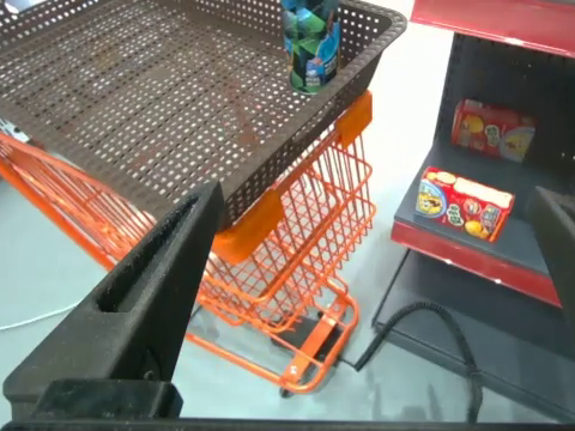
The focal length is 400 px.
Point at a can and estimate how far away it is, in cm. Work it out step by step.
Position in the image: (315, 36)
Edge pixels: (285, 46), (339, 46)
Apparent size = 339 - 285 = 54 px
True size ≈ 6.1 cm
Depth = focal length × true size / apparent size = 400 × 6.1 / 54 = 45.2 cm
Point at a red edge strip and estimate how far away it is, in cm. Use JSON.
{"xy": [531, 283], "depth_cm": 69.2}
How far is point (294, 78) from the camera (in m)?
0.480
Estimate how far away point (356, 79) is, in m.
0.431
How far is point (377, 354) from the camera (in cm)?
104.6
